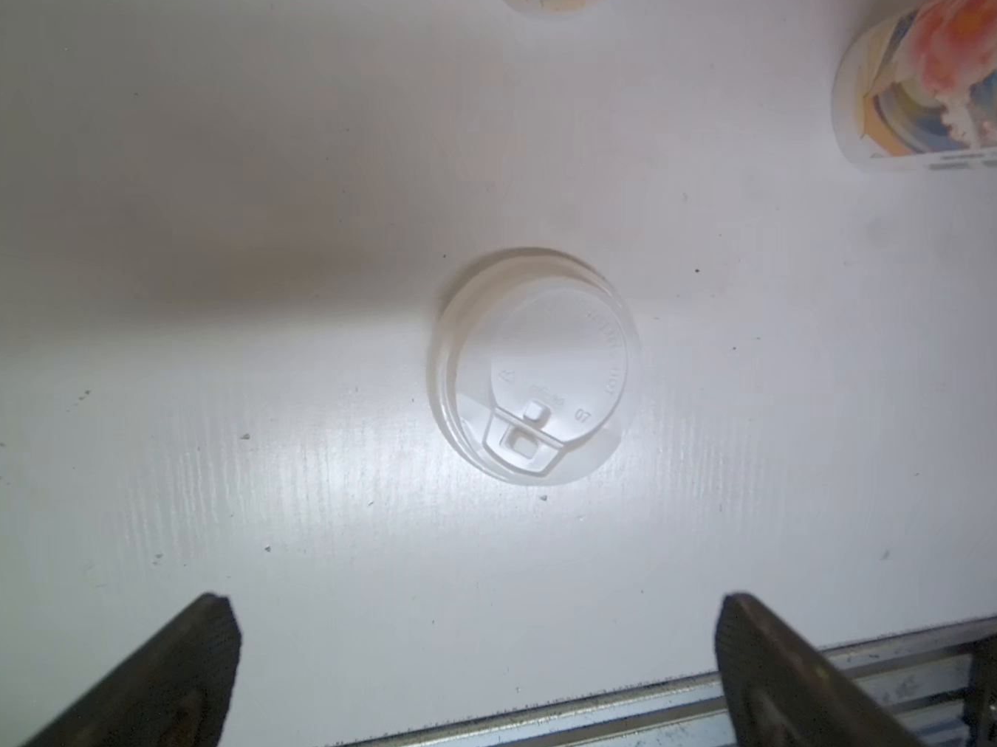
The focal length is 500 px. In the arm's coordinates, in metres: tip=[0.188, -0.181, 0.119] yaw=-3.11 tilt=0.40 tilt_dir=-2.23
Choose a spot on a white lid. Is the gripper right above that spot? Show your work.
White lid: at (535, 356)
Spot straight below the gripper: (407, 429)
Error right in the image ≈ 0.047 m
Error up in the image ≈ 0.029 m
Image right, in the arm's axes = (cos(yaw), sin(yaw)) = (cos(-3.11), sin(-3.11)) = (-1.000, -0.032)
Image up, in the arm's axes = (-sin(yaw), cos(yaw)) = (0.032, -1.000)
Move = error right × image right + error up × image up = 0.047 × (-1.000, -0.032) + 0.029 × (0.032, -1.000) = (-0.046, -0.031) m
Goal = tip + move = (0.188, -0.181) + (-0.046, -0.031) = (0.142, -0.212) m
Distance to move = √((-0.046)² + (-0.031)²) = 0.055 m
Lined up (within 0.02 m)? 0.055 ≥ 0.02, so no
